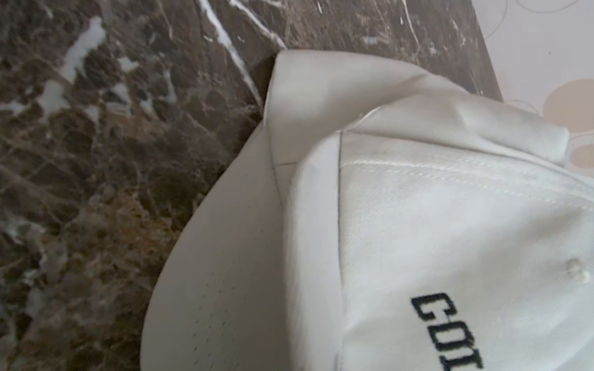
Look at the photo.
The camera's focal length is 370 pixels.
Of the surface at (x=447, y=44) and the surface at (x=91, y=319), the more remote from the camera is the surface at (x=447, y=44).
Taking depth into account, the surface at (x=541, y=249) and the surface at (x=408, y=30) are twenty-five centimetres apart.
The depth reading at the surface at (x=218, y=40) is eighteen centimetres.
